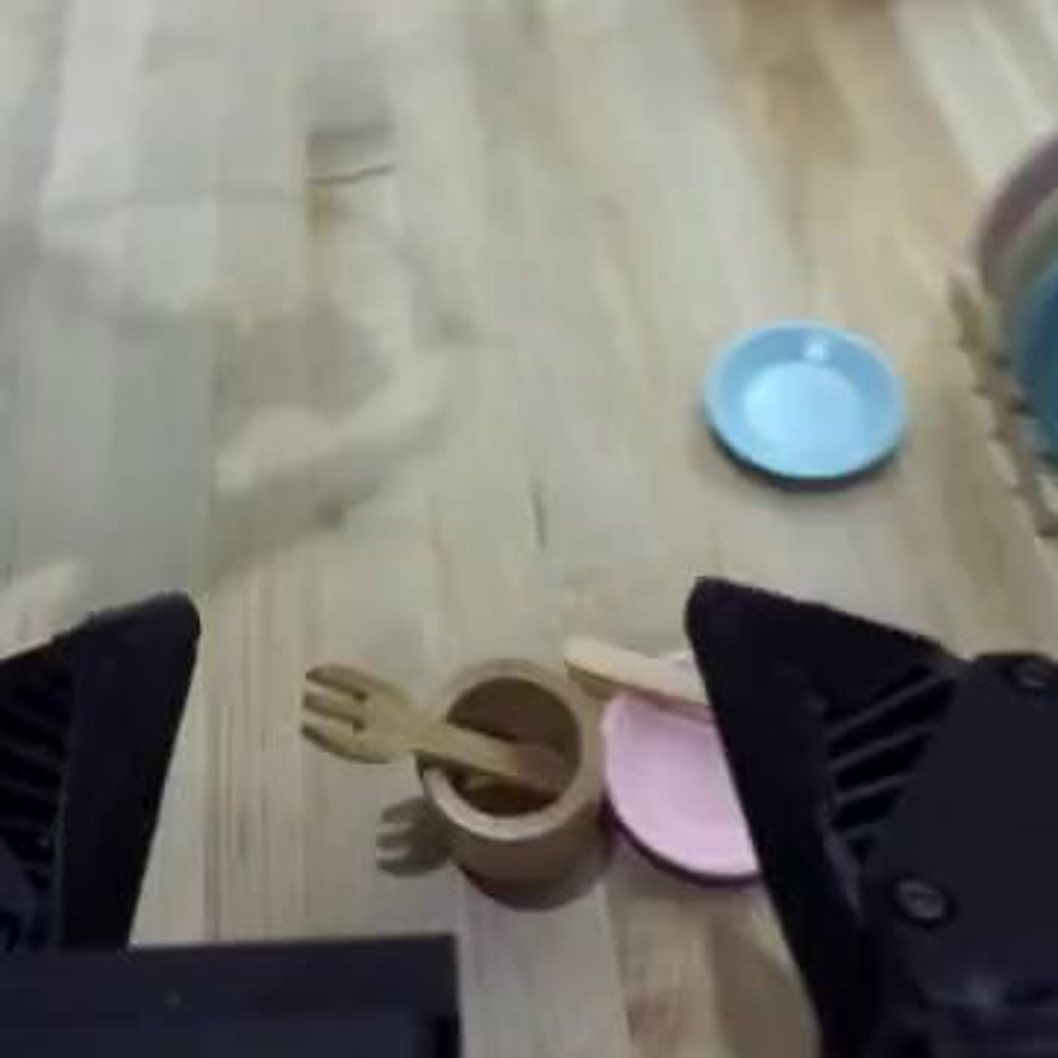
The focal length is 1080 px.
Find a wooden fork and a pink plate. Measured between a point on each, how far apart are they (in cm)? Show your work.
Wooden fork: pixel (368, 724), depth ≈ 32.1 cm
Pink plate: pixel (668, 774), depth ≈ 37.0 cm
Gap across the image ≈ 10.4 cm
Depth gap = 37.0 - 32.1 = 4.9 cm
Distance = sqrt(gap across the image^2 + depth gap^2) = sqrt(10.4^2 + 4.9^2) = 11.5 cm
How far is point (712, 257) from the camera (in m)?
0.50
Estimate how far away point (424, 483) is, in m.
0.45
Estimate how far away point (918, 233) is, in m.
0.49
